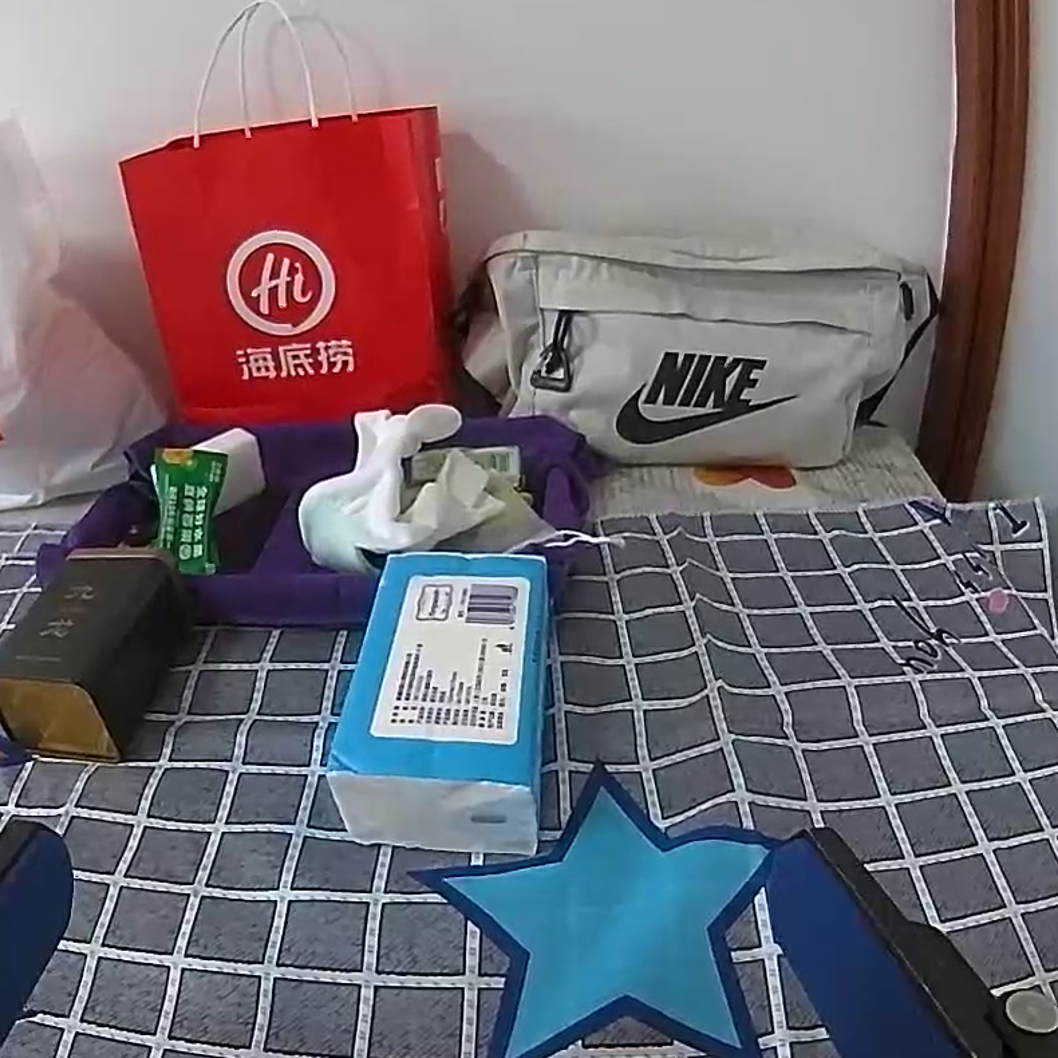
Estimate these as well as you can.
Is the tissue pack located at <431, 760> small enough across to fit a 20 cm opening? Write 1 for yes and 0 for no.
1

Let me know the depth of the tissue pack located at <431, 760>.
approximately 34.3 cm

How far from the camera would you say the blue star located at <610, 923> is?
approximately 32.5 cm

